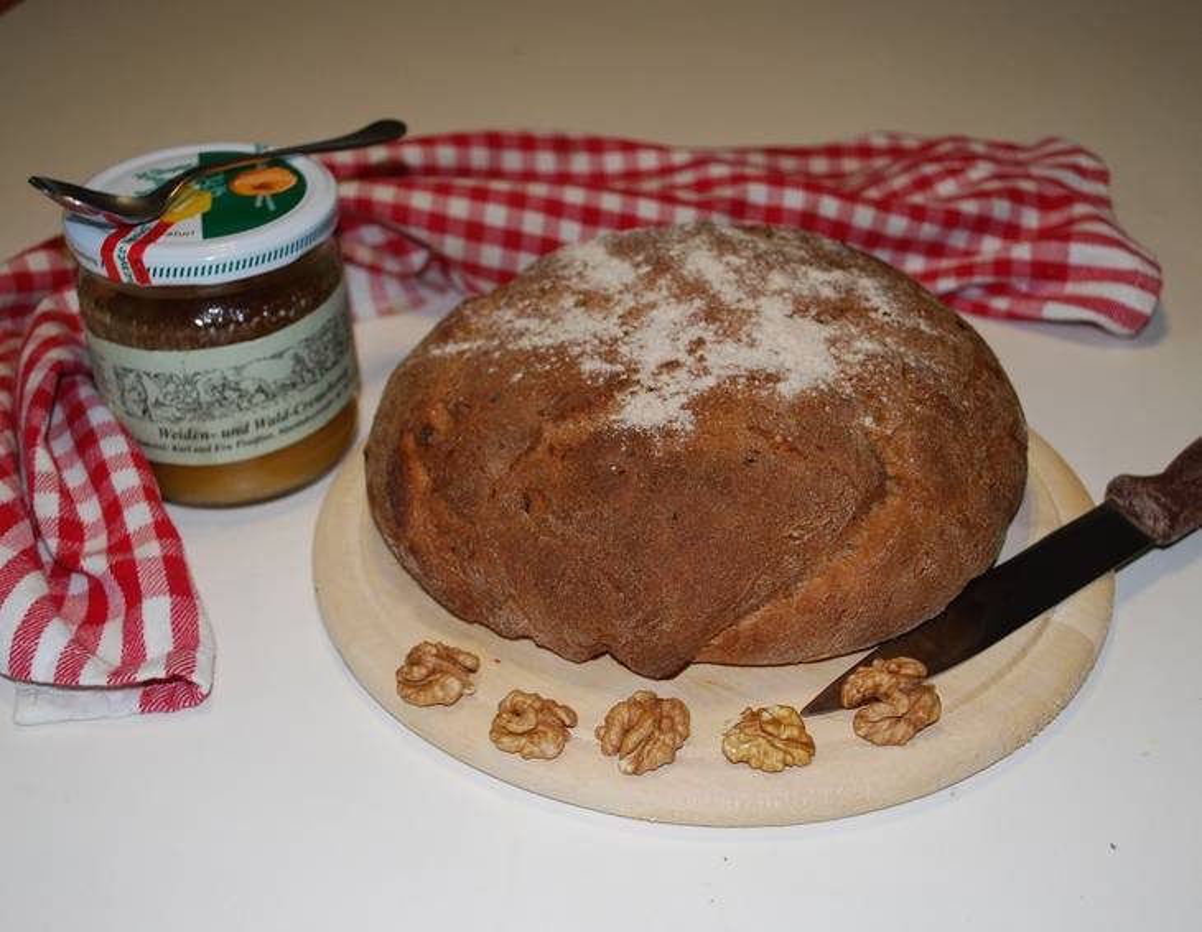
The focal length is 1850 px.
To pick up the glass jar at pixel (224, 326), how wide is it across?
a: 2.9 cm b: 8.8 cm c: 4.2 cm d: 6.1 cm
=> b: 8.8 cm
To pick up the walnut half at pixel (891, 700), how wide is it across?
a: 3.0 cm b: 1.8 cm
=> a: 3.0 cm
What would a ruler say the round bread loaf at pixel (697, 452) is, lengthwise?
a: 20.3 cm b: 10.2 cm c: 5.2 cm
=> a: 20.3 cm
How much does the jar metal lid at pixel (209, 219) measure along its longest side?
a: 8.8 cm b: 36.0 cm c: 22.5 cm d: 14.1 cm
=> a: 8.8 cm
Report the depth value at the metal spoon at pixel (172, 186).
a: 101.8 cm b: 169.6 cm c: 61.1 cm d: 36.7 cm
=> c: 61.1 cm
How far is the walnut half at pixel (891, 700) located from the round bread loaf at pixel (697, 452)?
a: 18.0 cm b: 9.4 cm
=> b: 9.4 cm
